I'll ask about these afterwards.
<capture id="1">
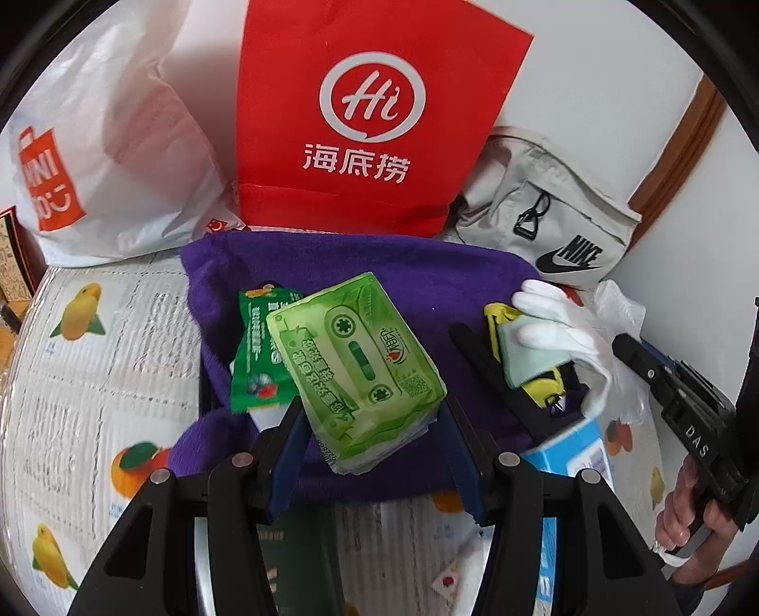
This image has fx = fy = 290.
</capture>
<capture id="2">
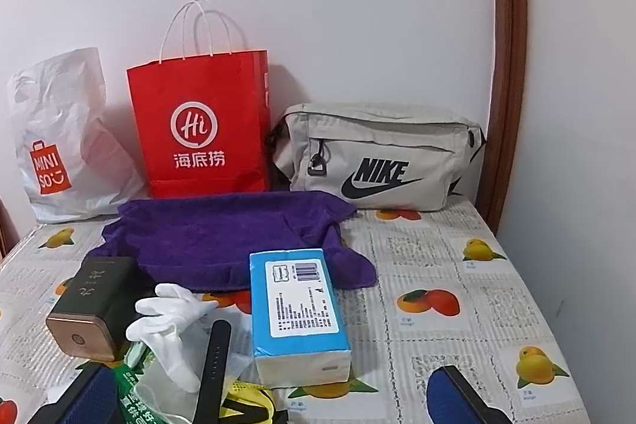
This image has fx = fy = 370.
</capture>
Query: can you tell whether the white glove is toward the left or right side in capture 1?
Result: right
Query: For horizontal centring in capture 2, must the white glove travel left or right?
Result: right
